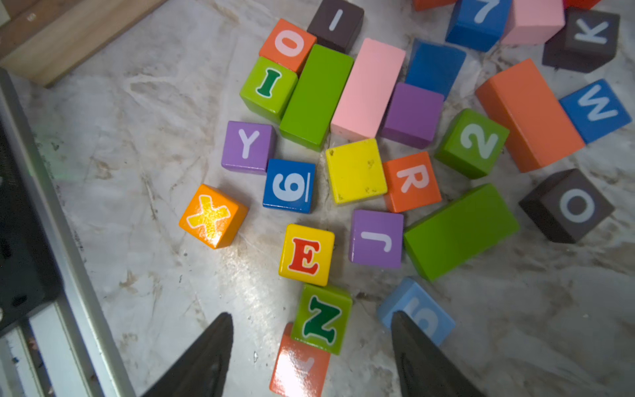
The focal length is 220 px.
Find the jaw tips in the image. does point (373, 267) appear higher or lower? higher
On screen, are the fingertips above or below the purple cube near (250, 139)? below
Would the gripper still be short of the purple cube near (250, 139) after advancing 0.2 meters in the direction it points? no
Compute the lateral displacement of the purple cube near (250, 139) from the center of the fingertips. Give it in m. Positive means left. +0.041
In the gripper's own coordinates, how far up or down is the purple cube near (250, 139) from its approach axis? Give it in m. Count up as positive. +0.055
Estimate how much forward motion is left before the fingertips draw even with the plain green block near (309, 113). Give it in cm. 8.6
